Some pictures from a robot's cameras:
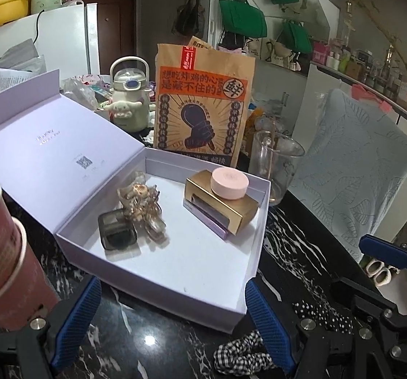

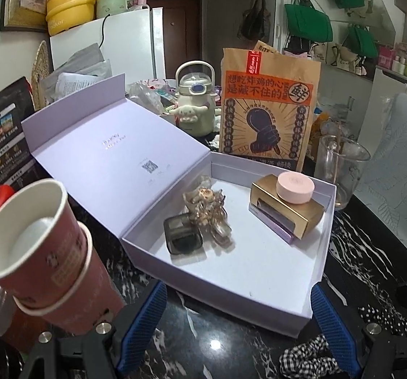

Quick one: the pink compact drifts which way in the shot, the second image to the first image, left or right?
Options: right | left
left
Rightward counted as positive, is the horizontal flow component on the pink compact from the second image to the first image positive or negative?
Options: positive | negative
negative
